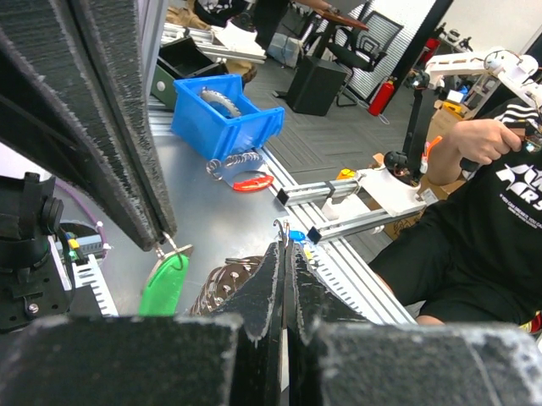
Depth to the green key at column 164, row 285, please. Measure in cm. Approximately 14.3 cm.
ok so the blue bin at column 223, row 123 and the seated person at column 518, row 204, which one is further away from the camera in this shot The seated person.
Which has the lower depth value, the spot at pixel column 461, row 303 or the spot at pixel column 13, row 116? The spot at pixel column 13, row 116.
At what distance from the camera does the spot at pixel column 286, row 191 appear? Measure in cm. Approximately 76.7 cm.
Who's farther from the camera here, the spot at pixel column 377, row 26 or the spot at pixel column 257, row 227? The spot at pixel column 377, row 26.
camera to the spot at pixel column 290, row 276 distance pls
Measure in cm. Approximately 10.5 cm.
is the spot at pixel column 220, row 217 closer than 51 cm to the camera Nope.
